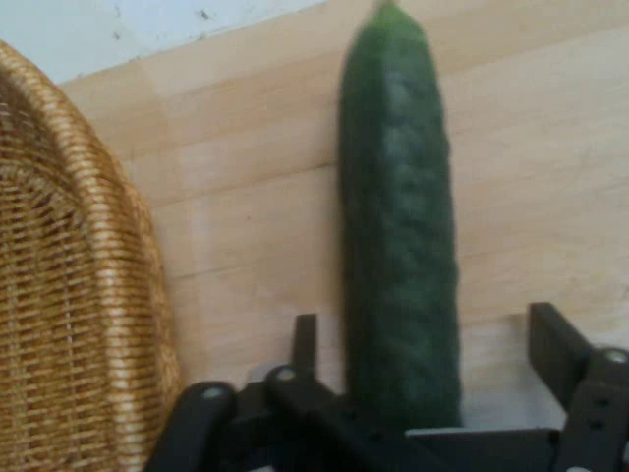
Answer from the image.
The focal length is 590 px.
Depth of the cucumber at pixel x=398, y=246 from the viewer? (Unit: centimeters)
roughly 18.6 cm

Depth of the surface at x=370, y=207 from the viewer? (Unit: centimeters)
roughly 19.3 cm

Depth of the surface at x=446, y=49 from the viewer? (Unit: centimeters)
roughly 23.5 cm

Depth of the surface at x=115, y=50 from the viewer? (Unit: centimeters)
roughly 29.6 cm

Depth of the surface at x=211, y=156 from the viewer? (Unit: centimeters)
roughly 25.0 cm

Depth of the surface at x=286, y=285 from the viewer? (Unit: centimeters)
roughly 23.2 cm

